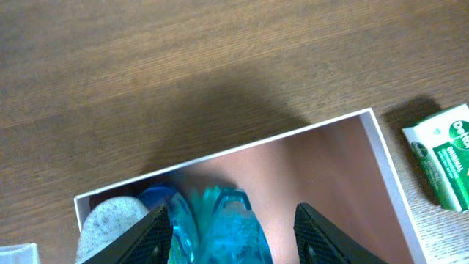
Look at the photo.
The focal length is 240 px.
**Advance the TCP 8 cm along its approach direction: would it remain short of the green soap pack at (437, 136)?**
Yes.

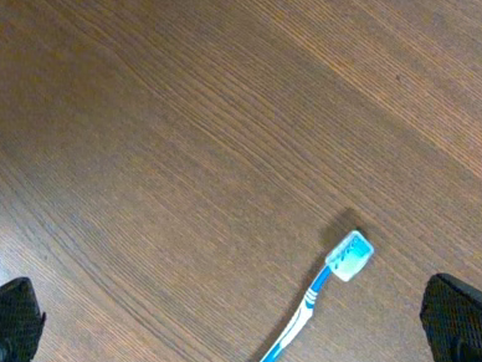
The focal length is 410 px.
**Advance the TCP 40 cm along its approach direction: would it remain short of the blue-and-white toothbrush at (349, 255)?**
No.

